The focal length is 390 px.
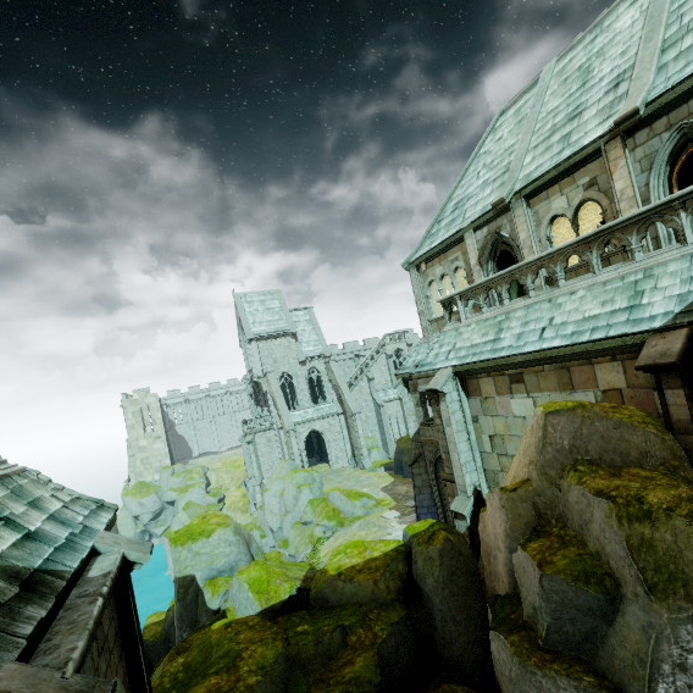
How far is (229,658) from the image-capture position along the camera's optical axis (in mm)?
7579

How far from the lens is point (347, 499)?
26.8m

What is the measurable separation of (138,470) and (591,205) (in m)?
60.1

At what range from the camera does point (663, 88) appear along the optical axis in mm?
9997

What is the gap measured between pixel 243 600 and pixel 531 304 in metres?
11.3

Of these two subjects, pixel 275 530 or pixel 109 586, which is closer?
pixel 109 586

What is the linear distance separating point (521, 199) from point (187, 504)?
1640 inches

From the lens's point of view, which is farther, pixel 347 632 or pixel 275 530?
pixel 275 530

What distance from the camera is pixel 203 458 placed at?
68325mm

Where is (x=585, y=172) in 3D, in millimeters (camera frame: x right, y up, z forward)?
(7249, 5248, 12106)

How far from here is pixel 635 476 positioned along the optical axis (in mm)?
6601

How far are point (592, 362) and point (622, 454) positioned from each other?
290 cm

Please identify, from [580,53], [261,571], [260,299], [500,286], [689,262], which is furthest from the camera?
[260,299]

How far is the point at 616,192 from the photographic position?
11.2m

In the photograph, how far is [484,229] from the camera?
1580 cm

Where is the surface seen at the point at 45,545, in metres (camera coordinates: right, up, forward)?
(-3.91, -2.61, 4.97)

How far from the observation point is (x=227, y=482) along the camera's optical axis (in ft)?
177

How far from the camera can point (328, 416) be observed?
42515 mm

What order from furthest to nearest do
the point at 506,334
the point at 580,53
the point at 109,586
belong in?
the point at 580,53 → the point at 506,334 → the point at 109,586

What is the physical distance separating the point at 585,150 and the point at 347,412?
3245cm

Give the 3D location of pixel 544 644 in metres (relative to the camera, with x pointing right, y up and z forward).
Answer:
(3.25, -4.90, 6.19)

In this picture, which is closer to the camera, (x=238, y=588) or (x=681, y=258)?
(x=681, y=258)

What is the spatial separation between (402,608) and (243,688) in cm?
388
